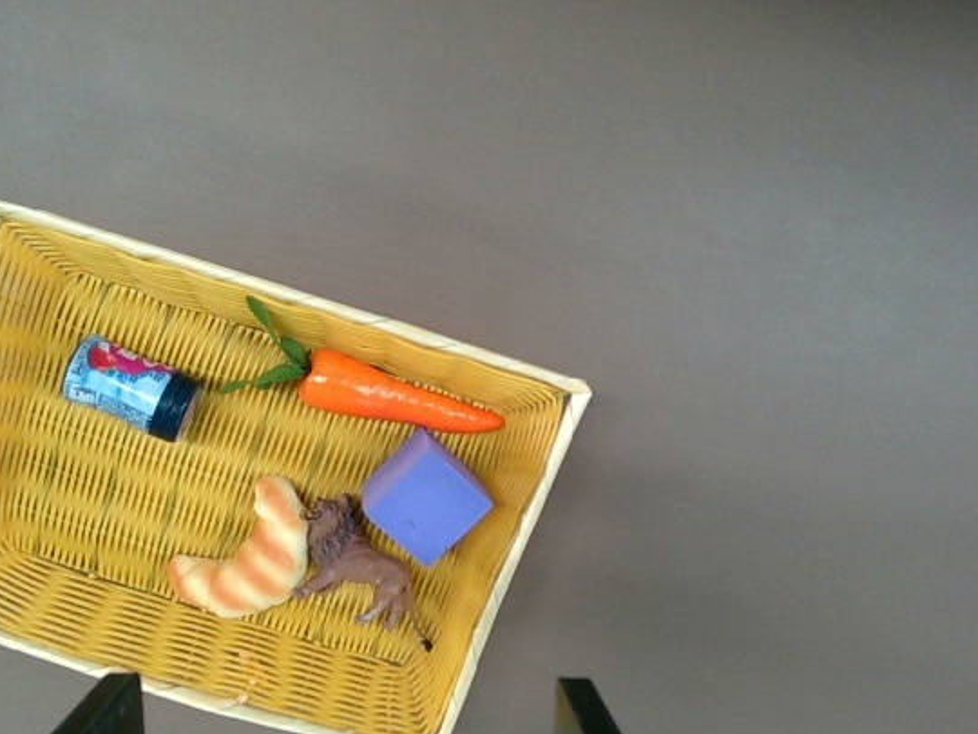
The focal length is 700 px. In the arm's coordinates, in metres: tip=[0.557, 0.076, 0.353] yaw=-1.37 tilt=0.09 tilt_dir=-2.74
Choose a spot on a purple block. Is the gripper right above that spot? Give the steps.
Purple block: at (424, 497)
Where the gripper would land: (374, 422)
Gap right in the image ≈ 0.033 m
Gap up in the image ≈ -0.039 m
Image right, in the arm's axes = (cos(yaw), sin(yaw)) = (cos(-1.37), sin(-1.37)) = (0.199, -0.980)
Image up, in the arm's axes = (-sin(yaw), cos(yaw)) = (0.980, 0.199)
Move = gap right * image right + gap up * image up = 0.033 * (0.199, -0.980) + (-0.039) * (0.980, 0.199) = (-0.032, -0.040) m
Goal = tip + move = (0.557, 0.076) + (-0.032, -0.040) = (0.525, 0.036) m
Distance to move = sqrt((-0.032)^2 + (-0.040)^2) = 0.051 m
Lined up (within 0.02 m)? 0.051 >= 0.02, so no
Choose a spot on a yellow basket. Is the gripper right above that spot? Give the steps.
Yellow basket: at (55, 517)
Where the gripper would land: (374, 422)
Gap right in the image ≈ -0.239 m
Gap up in the image ≈ -0.069 m
Image right, in the arm's axes = (cos(yaw), sin(yaw)) = (cos(-1.37), sin(-1.37)) = (0.199, -0.980)
Image up, in the arm's axes = (-sin(yaw), cos(yaw)) = (0.980, 0.199)
Move = gap right * image right + gap up * image up = -0.239 * (0.199, -0.980) + (-0.069) * (0.980, 0.199) = (-0.115, 0.220) m
Goal = tip + move = (0.557, 0.076) + (-0.115, 0.220) = (0.442, 0.296) m
Distance to move = sqrt((-0.115)^2 + 0.220^2) = 0.248 m
Lined up (within 0.02 m)? 0.248 >= 0.02, so no
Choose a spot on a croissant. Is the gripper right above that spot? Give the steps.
Croissant: at (243, 584)
Where the gripper would land: (374, 422)
Gap right in the image ≈ -0.095 m
Gap up in the image ≈ -0.110 m
Image right, in the arm's axes = (cos(yaw), sin(yaw)) = (cos(-1.37), sin(-1.37)) = (0.199, -0.980)
Image up, in the arm's axes = (-sin(yaw), cos(yaw)) = (0.980, 0.199)
Move = gap right * image right + gap up * image up = -0.095 * (0.199, -0.980) + (-0.110) * (0.980, 0.199) = (-0.127, 0.071) m
Goal = tip + move = (0.557, 0.076) + (-0.127, 0.071) = (0.430, 0.147) m
Distance to move = sqrt((-0.127)^2 + 0.071^2) = 0.145 m
Lined up (within 0.02 m)? 0.145 >= 0.02, so no
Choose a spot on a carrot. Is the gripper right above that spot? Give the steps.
Carrot: at (339, 385)
Where the gripper would land: (374, 422)
Gap right in the image ≈ -0.022 m
Gap up in the image ≈ 0.031 m
Image right, in the arm's axes = (cos(yaw), sin(yaw)) = (cos(-1.37), sin(-1.37)) = (0.199, -0.980)
Image up, in the arm's axes = (-sin(yaw), cos(yaw)) = (0.980, 0.199)
Move = gap right * image right + gap up * image up = -0.022 * (0.199, -0.980) + 0.031 * (0.980, 0.199) = (0.026, 0.028) m
Goal = tip + move = (0.557, 0.076) + (0.026, 0.028) = (0.583, 0.104) m
Distance to move = sqrt(0.026^2 + 0.028^2) = 0.038 m
Lined up (within 0.02 m)? 0.038 >= 0.02, so no
